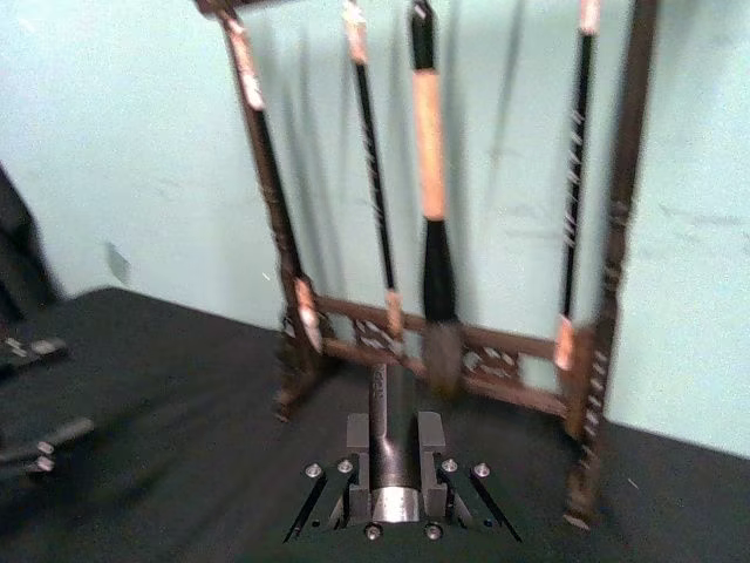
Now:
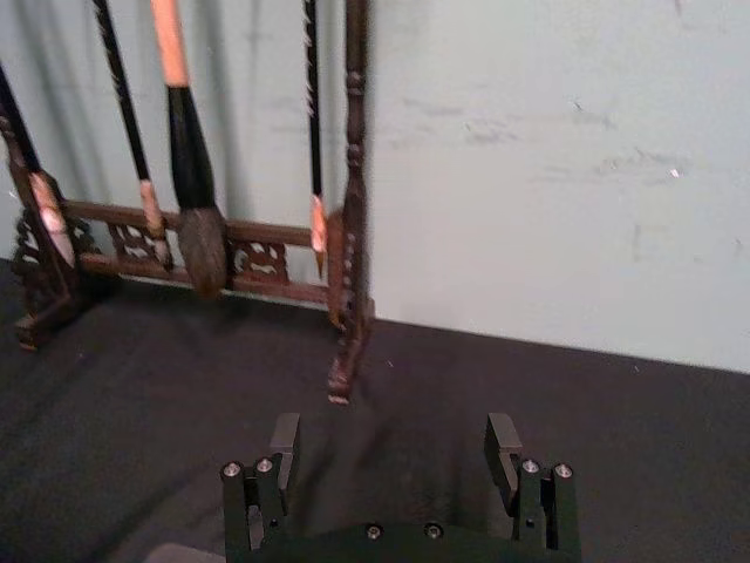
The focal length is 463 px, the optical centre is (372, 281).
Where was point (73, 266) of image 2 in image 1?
[320, 353]
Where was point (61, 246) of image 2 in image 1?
[313, 337]
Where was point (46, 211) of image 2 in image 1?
[305, 309]
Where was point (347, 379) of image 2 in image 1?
[588, 502]
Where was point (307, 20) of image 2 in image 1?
[575, 160]
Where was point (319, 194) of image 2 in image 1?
[568, 314]
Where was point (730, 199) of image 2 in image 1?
out of view
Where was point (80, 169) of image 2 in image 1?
[323, 260]
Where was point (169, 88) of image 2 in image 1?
[427, 220]
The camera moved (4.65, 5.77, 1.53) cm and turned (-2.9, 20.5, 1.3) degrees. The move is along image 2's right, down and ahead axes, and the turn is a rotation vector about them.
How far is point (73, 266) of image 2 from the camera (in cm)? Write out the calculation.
Match in image 1: (320, 353)
Lens distortion: small
Without the rotation = (320, 353) rotated by (2.9, -20.5, -1.3) degrees = (140, 339)
Shift in y = 339 - 266 = 73 px
Pixels from centre = 339 - 281 = 58 px
Depth = (focal length · move down - pixels from centre · move ahead) / shift = (463 · 5.77 - 58 · 1.53) / 73 = (2671.51 - 88.74) / 73 = 2582.77 / 73 = 35.4 cm
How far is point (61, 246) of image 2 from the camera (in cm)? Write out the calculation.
Match in image 1: (313, 337)
Lens distortion: small
Without the rotation = (313, 337) rotated by (2.9, -20.5, -1.3) degrees = (130, 322)
Shift in y = 322 - 246 = 76 px
Pixels from centre = 322 - 281 = 41 px
Depth = (focal length · move down - pixels from centre · move ahead) / shift = (463 · 5.77 - 41 · 1.53) / 76 = (2671.51 - 62.73) / 76 = 2608.78 / 76 = 34.3 cm
